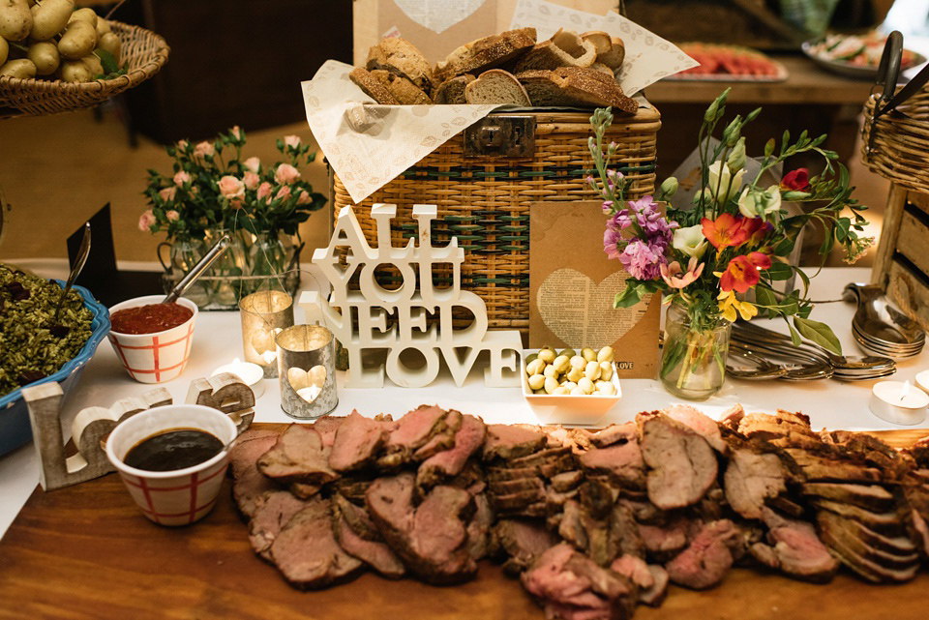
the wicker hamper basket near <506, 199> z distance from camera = 1.45 metres
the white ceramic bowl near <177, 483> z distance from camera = 1.22 metres
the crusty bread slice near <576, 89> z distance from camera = 1.40 metres
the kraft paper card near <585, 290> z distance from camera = 1.47 metres
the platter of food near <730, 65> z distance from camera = 2.88 metres
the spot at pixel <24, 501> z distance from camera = 1.30 metres
